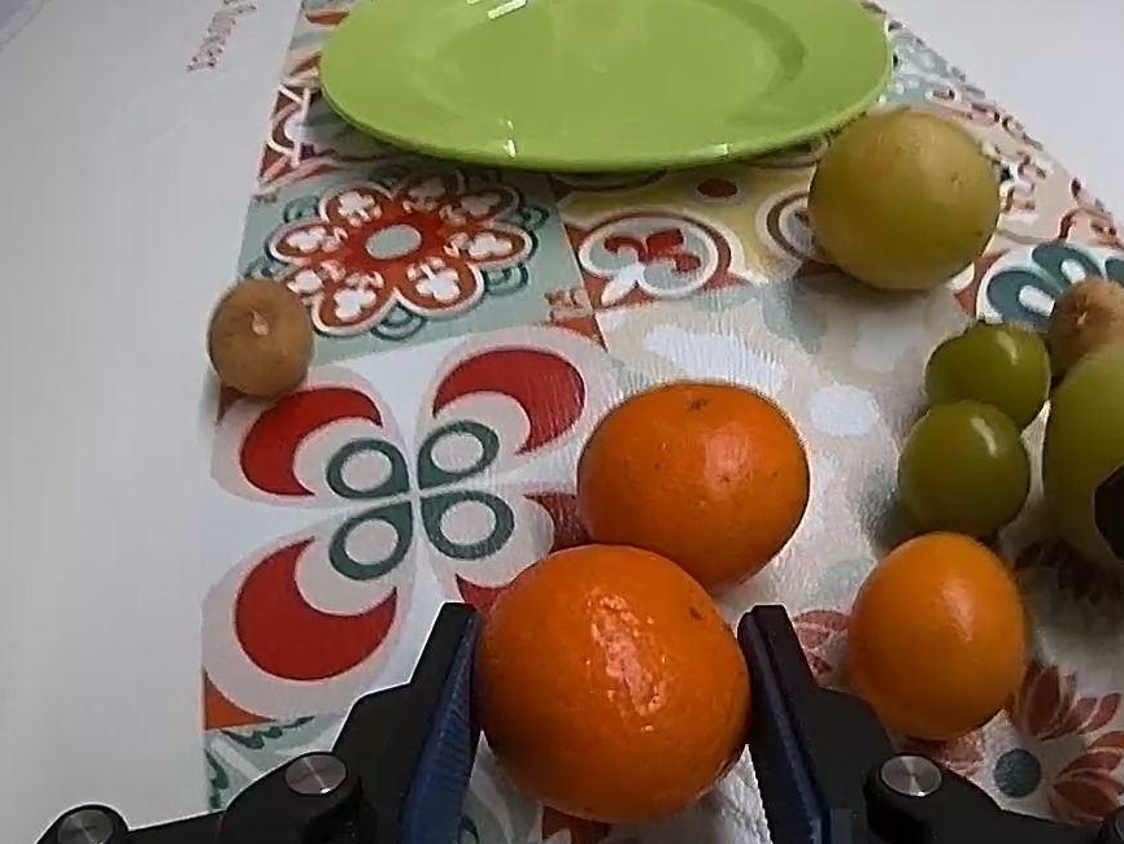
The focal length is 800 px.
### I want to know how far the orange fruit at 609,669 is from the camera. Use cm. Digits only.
9.5

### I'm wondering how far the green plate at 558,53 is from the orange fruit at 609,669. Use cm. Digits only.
26.9

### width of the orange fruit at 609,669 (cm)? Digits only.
3.6

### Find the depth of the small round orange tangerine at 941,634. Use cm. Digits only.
11.7

